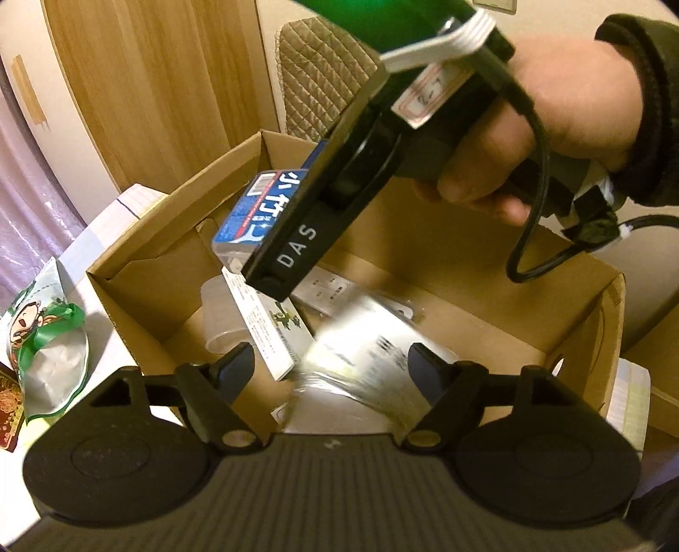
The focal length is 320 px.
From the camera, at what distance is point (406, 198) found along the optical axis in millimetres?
224

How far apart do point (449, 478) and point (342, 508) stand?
2.1cm

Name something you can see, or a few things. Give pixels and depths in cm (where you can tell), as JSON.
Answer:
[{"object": "clear cup", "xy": [221, 314]}, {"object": "booklet", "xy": [272, 331], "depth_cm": 23.1}]

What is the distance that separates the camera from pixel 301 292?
0.28 m

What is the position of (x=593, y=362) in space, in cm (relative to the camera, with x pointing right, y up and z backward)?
(14.1, -4.9, -12.2)

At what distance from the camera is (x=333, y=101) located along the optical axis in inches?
24.19

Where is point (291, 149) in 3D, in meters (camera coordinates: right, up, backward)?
(-0.036, 0.107, -0.264)

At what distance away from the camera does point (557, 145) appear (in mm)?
88

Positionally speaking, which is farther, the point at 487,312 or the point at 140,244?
the point at 487,312

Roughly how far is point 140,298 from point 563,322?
346 millimetres

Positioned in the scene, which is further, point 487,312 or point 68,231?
point 68,231

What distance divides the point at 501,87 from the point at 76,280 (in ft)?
1.67

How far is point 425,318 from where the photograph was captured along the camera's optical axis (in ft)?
0.89

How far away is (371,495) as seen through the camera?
4.5 centimetres

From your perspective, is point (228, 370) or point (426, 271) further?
point (426, 271)

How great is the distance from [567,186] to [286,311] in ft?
0.70

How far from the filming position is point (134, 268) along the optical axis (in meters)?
0.22

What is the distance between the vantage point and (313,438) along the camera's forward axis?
60 millimetres
